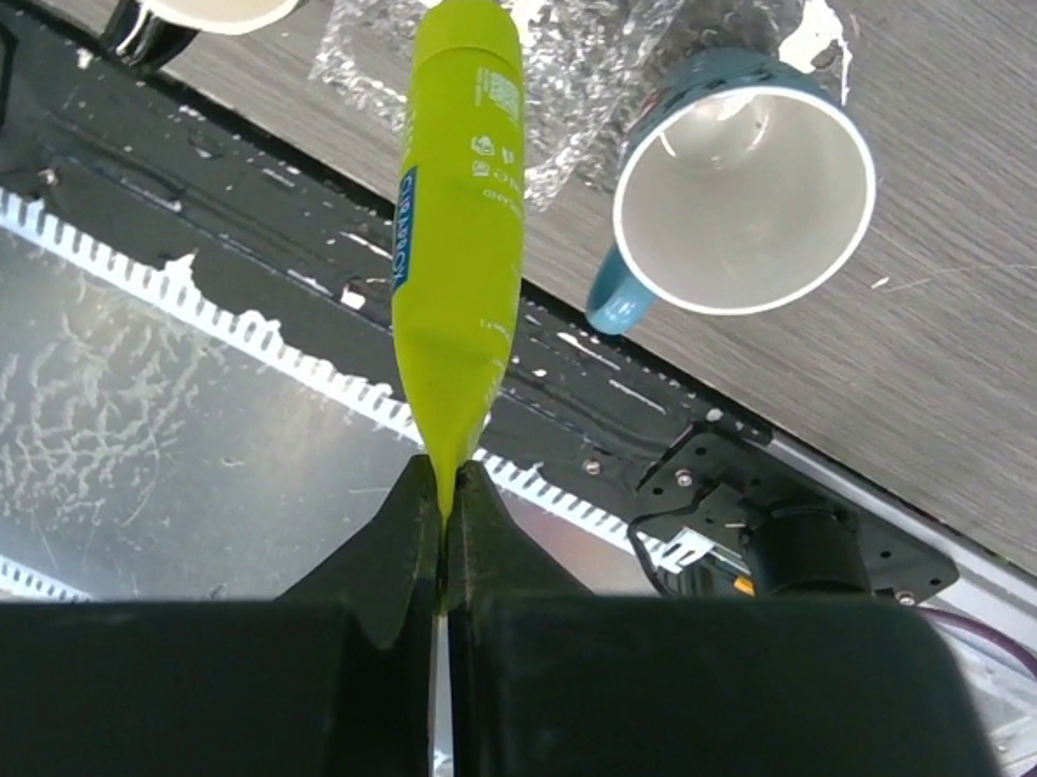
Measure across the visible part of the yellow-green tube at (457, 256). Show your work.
Real span ≈ 2.6 cm
Endpoints: (394, 255), (521, 259)
Span in pixels = √((521 − 394)² + (259 − 255)²) = 127 px
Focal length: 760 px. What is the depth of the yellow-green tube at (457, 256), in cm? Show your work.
Distance from the camera = focal length × real span / span in pixels = 760 × 2.6 / 127 = 15.6 cm
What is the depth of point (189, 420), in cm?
50.4
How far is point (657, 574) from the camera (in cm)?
51.5
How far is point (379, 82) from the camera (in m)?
0.270
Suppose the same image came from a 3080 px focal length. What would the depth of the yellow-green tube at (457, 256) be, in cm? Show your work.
Distance from the camera = focal length × real span / span in pixels = 3080 × 2.6 / 127 = 63.1 cm
